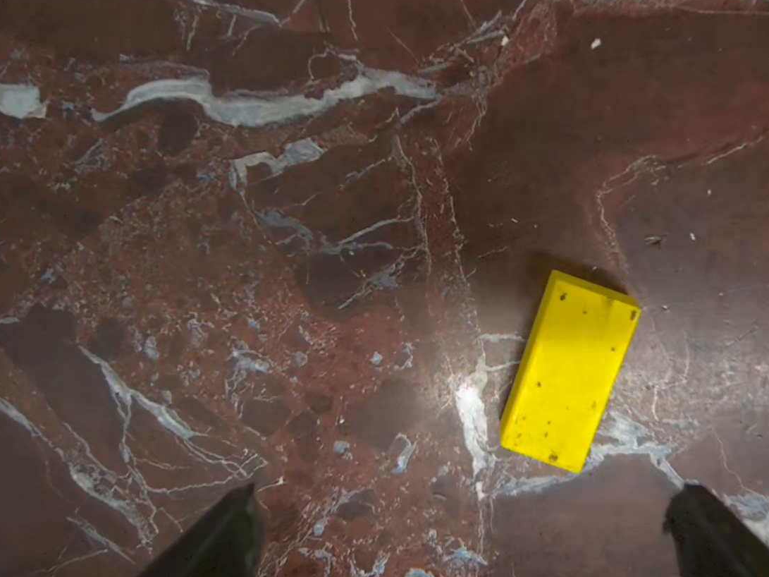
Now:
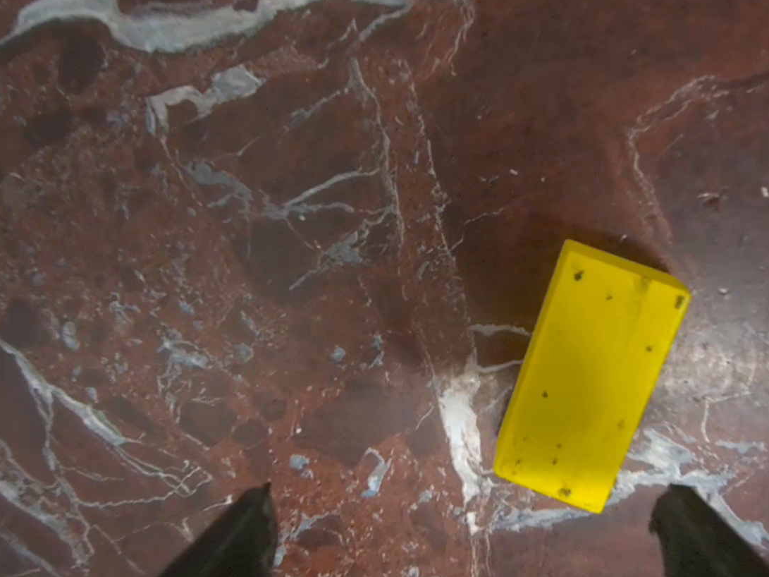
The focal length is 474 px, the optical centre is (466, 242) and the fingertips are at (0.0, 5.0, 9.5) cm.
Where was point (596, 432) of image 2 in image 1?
[576, 412]
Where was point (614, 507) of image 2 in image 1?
[589, 473]
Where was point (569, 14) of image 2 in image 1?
[554, 110]
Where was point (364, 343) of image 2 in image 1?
[397, 350]
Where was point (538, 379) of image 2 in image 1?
[532, 374]
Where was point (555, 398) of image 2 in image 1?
[545, 387]
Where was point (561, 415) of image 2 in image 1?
[550, 400]
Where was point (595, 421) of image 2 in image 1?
[575, 404]
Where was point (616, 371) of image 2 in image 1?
[589, 366]
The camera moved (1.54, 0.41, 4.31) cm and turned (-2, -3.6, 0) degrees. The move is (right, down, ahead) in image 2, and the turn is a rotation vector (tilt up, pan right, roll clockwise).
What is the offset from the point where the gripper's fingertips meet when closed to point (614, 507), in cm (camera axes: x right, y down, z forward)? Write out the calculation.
In image 1: (589, 473)
Lens distortion: small
Corrected for the turn = (589, 473) rotated by (2, 3.6, 0) degrees = (619, 457)
Parallax in y = 457 - 507 = -50 px
Pixels from centre = 457 - 242 = 215 px
Depth = (focal length × move down - pixels from centre × move ahead) / parallax = (474 × 0.41 - 215 × 4.31) / (-50) = (194.34 - 926.65) / (-50) = -732.31 / (-50) = 14.6 cm
Right of the camera ≈ 4.6 cm
Down from the camera ≈ 7.6 cm
Offset = (right, down, depth) - fingertips = (4.6, 7.6, 14.6) - (0.0, 5.0, 9.5) = (4.6, 2.6, 5.1) cm
Is that point where the fingertips would close? no
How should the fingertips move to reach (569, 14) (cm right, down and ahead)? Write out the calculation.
In image 1: (554, 110)
Lens distortion: small
Corrected for the turn = (554, 110) rotated by (2, 3.6, 0) degrees = (586, 90)
Parallax in y = 90 - 14 = 76 px
Pixels from centre = 90 - 242 = -152 px
Depth = (focal length × move down - pixels from centre × move ahead) / parallax = (474 × 0.41 - (-152) × 4.31) / 76 = (194.34 - (-655.12)) / 76 = 849.46 / 76 = 11.2 cm
Right of the camera ≈ 2.4 cm
Down from the camera ≈ -5.1 cm
Offset = (right, down, depth) - fingertips = (2.4, -5.1, 11.2) - (0.0, 5.0, 9.5) = (2.4, -10.1, 1.7) cm
Is that point where the fingertips would close? no
